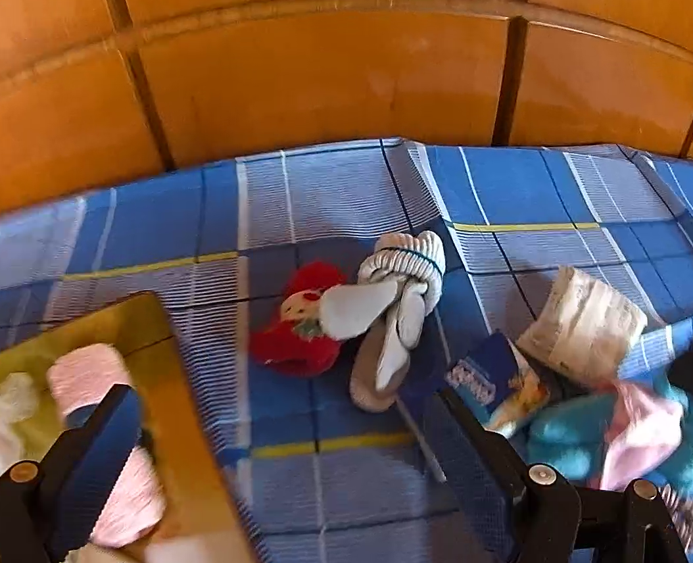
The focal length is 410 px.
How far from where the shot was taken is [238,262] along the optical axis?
0.982ft

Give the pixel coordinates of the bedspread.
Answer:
(351, 541)

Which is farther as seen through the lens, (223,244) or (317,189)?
(317,189)

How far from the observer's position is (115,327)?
0.22 metres

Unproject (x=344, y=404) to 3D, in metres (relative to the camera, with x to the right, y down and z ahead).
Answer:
(0.000, 0.070, 0.224)

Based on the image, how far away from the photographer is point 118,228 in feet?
1.07

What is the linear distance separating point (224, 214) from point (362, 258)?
0.13 metres

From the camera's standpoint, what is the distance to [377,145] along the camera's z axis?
0.38 meters

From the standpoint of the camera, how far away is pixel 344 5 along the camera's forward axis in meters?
0.30

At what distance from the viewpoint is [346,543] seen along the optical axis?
0.574ft

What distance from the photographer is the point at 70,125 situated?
329 mm

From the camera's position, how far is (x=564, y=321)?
235 millimetres

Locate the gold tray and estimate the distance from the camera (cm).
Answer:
(187,410), 22.0 cm

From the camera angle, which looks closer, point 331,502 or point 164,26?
point 331,502

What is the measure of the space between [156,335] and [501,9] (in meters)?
0.42

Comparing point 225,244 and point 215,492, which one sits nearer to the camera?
point 215,492

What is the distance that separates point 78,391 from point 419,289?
0.21 m

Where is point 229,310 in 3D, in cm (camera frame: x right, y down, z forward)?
(-8.0, 2.0, 26.9)

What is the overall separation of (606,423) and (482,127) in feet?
1.15
